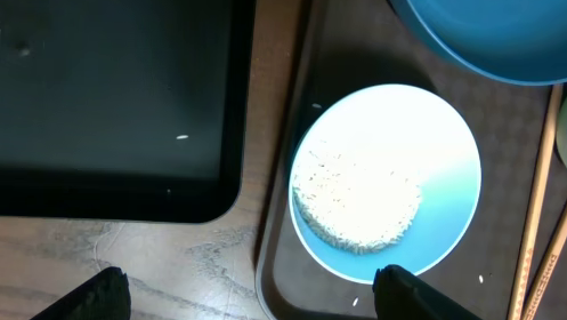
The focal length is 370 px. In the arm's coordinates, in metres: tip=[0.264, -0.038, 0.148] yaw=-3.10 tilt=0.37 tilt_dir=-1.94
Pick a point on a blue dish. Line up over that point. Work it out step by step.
Blue dish: at (505, 7)
Where the gripper would land: (210, 178)
Error right in the picture ≈ 0.208 m
Error up in the picture ≈ 0.120 m
Picture right, in the arm's axes = (cos(yaw), sin(yaw)) = (cos(-3.10), sin(-3.10)) = (-0.999, -0.042)
Picture up, in the arm's axes = (-sin(yaw), cos(yaw)) = (0.042, -0.999)
Move = error right × picture right + error up × picture up = 0.208 × (-0.999, -0.042) + 0.120 × (0.042, -0.999) = (-0.203, -0.129) m
Target = tip + move = (0.264, -0.038) + (-0.203, -0.129) = (0.061, -0.167) m
Distance to move = √((-0.203)² + (-0.129)²) = 0.241 m
Lined up to begin with (within 0.02 m)? 0.241 ≥ 0.02, so no
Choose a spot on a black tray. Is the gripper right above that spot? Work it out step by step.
Black tray: at (67, 53)
Where the gripper would land: (210, 178)
Error right in the picture ≈ -0.088 m
Error up in the picture ≈ 0.080 m
Picture right, in the arm's axes = (cos(yaw), sin(yaw)) = (cos(-3.10), sin(-3.10)) = (-0.999, -0.042)
Picture up, in the arm's axes = (-sin(yaw), cos(yaw)) = (0.042, -0.999)
Move = error right × picture right + error up × picture up = -0.088 × (-0.999, -0.042) + 0.080 × (0.042, -0.999) = (0.091, -0.076) m
Target = tip + move = (0.264, -0.038) + (0.091, -0.076) = (0.355, -0.114) m
Distance to move = √(0.091² + (-0.076)²) = 0.119 m
Lined up (within 0.02 m)? 0.119 ≥ 0.02, so no
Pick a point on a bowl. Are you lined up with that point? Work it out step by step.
Bowl: at (395, 116)
Where the gripper would land: (210, 178)
Error right in the picture ≈ 0.115 m
Error up in the picture ≈ 0.043 m
Picture right, in the arm's axes = (cos(yaw), sin(yaw)) = (cos(-3.10), sin(-3.10)) = (-0.999, -0.042)
Picture up, in the arm's axes = (-sin(yaw), cos(yaw)) = (0.042, -0.999)
Move = error right × picture right + error up × picture up = 0.115 × (-0.999, -0.042) + 0.043 × (0.042, -0.999) = (-0.113, -0.048) m
Target = tip + move = (0.264, -0.038) + (-0.113, -0.048) = (0.151, -0.086) m
Distance to move = √((-0.113)² + (-0.048)²) = 0.123 m
Lined up (within 0.02 m)? 0.123 ≥ 0.02, so no
